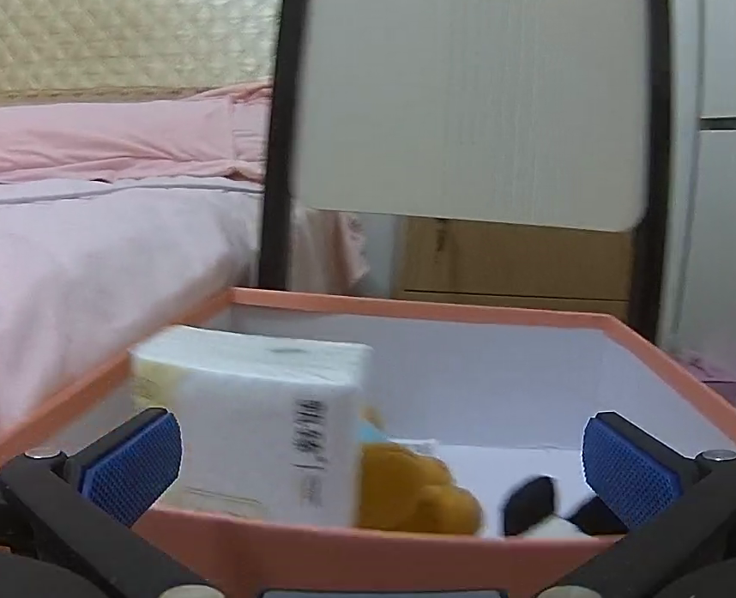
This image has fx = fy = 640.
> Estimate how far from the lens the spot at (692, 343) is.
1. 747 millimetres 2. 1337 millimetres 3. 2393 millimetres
2
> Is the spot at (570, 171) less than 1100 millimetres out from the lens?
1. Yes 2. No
1
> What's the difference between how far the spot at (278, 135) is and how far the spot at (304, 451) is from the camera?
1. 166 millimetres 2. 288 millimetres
2
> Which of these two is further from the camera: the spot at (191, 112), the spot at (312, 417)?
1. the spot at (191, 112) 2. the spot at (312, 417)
1
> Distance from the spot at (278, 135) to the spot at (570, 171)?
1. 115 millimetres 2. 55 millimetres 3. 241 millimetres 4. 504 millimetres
3
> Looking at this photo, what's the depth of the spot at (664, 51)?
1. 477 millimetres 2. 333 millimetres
1
